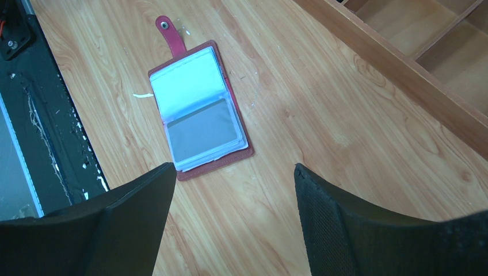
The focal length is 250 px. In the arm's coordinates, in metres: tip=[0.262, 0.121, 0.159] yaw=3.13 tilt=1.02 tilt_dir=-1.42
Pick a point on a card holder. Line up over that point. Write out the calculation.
Card holder: at (198, 110)
Going straight down, the gripper lands at: (266, 169)
Error right in the image: about -0.083 m
Error up in the image: about 0.072 m
Image right, in the arm's axes = (cos(yaw), sin(yaw)) = (cos(3.13), sin(3.13)) = (-1.000, 0.012)
Image up, in the arm's axes = (-sin(yaw), cos(yaw)) = (-0.012, -1.000)
Move = error right * image right + error up * image up = -0.083 * (-1.000, 0.012) + 0.072 * (-0.012, -1.000) = (0.082, -0.073) m
Target = tip + move = (0.262, 0.121) + (0.082, -0.073) = (0.344, 0.048) m
Length of the move = sqrt(0.082^2 + (-0.073)^2) = 0.110 m
Lined up before moving (within 0.02 m)? 0.110 >= 0.02, so no
